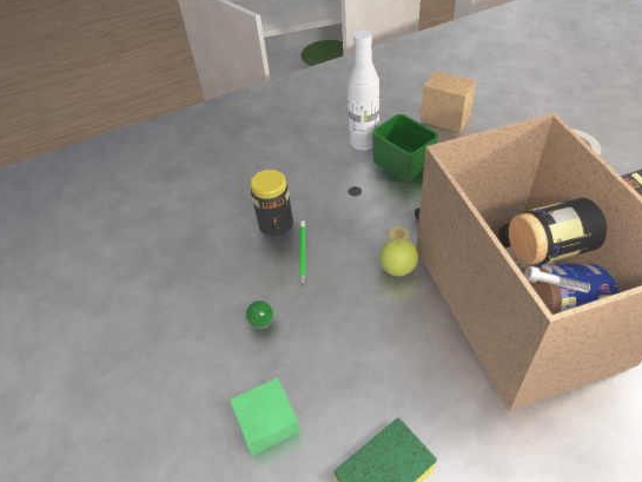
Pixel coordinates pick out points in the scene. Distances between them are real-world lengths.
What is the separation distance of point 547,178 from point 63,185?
2.930 ft

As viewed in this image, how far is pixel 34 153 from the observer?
2.281m

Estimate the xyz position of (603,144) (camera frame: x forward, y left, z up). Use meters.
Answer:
(1.044, -0.551, 0.188)

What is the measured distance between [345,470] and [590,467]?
303mm

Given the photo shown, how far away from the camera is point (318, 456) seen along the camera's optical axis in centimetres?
69.4

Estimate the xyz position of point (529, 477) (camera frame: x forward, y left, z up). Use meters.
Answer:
(0.659, -0.255, -0.289)

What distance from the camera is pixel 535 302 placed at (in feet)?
1.859

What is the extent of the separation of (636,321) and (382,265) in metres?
0.361

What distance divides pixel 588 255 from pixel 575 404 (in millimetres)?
211

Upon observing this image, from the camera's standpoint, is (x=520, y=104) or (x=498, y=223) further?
(x=520, y=104)

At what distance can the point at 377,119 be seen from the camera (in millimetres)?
1044

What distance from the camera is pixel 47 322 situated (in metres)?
0.861

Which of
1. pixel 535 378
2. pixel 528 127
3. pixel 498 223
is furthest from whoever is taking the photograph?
pixel 498 223

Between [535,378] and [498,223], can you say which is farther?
[498,223]

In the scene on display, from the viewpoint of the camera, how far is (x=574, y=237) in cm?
67.4

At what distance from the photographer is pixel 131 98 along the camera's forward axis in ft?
8.216

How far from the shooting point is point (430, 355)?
77.6 centimetres
